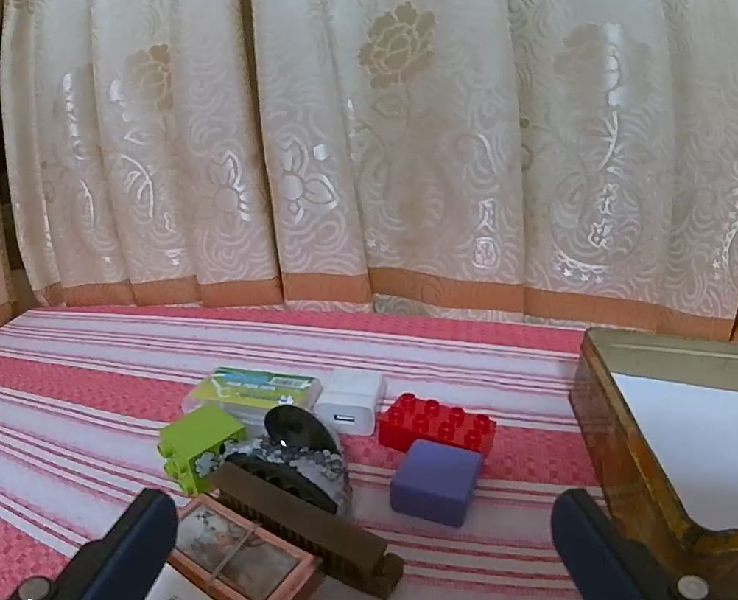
Q: Which one is more in the foreground, the dark wooden comb at (310, 528) or the pink-and-white striped cloth at (8, 435)?
A: dark wooden comb
Q: Estimate how far from the lens the green-labelled pack at (258, 384) is. (in m) Just the number.
A: 0.274
Q: What's the 3D distance the red brick at (437, 424) to the pink-and-white striped cloth at (8, 435)? (in m) Just the number.
A: 0.314
Q: What is the distance between the camera and the spot at (356, 562)? (in m) Just the number.
A: 0.154
Q: Is it the case that the white charger at (350, 402) lies farther from the camera than the purple block at (435, 483)? (Y/N)
A: Y
Q: What distance separates the spot at (525, 135) from the green-labelled pack at (258, 384)? (in m) Just the number.
A: 0.323
Q: Work out how far the pink framed box at (247, 561) is from the camera's viewpoint. (in m) Just the number.
A: 0.157
Q: From this vantage point, how far off is the red brick at (437, 424)? (in m) Just the number.
A: 0.251
